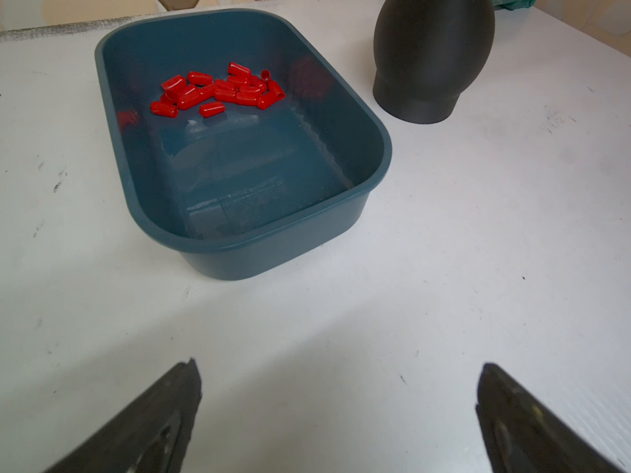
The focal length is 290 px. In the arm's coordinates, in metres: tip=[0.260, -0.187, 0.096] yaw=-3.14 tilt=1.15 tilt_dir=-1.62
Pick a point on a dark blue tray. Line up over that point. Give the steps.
Dark blue tray: pixel (249, 183)
Spot straight below the gripper: (320, 412)
Error right in the image ~ -0.069 m
Error up in the image ~ 0.154 m
Image right, in the arm's axes = (cos(yaw), sin(yaw)) = (cos(-3.14), sin(-3.14)) = (-1.000, -0.002)
Image up, in the arm's axes = (-sin(yaw), cos(yaw)) = (0.002, -1.000)
Move = error right * image right + error up * image up = -0.069 * (-1.000, -0.002) + 0.154 * (0.002, -1.000) = (0.069, -0.154) m
Goal = tip + move = (0.260, -0.187) + (0.069, -0.154) = (0.329, -0.341) m
Distance to move = sqrt(0.069**2 + (-0.154)**2) = 0.169 m
Lined up to begin with (within 0.02 m)? 0.169 >= 0.02, so no
